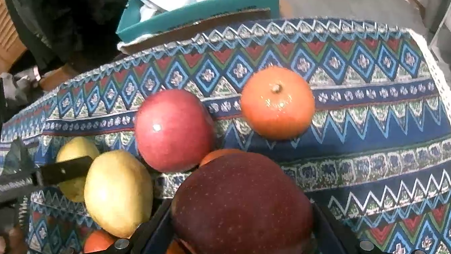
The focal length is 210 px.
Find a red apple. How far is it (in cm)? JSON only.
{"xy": [173, 131], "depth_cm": 14.3}
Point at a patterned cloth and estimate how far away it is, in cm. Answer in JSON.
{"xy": [380, 154], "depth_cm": 17.0}
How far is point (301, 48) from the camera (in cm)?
21.2
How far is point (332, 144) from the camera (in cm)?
18.4
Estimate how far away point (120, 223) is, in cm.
14.4
